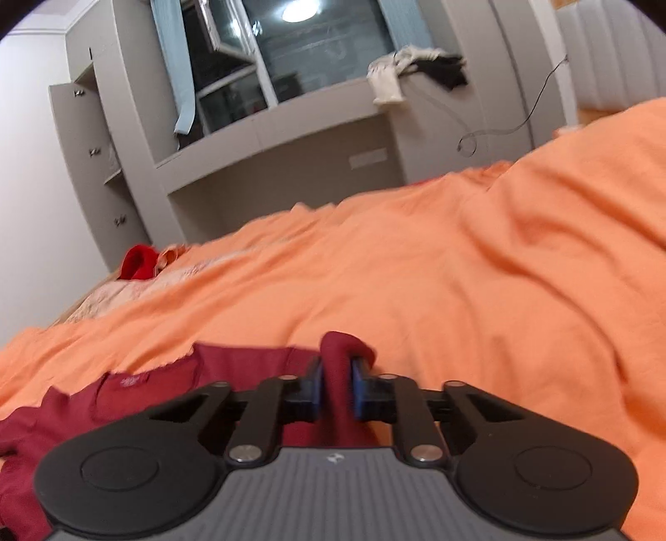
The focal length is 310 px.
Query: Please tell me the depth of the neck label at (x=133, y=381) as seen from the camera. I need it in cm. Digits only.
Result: 26.4
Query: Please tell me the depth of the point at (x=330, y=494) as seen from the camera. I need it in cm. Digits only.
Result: 4.8
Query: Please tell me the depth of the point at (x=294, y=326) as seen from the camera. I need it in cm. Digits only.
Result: 29.9
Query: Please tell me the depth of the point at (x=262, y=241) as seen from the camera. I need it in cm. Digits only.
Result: 92.7
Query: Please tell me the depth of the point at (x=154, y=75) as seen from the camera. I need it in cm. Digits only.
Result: 146.8
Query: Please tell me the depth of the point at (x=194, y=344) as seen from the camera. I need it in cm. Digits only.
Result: 27.2
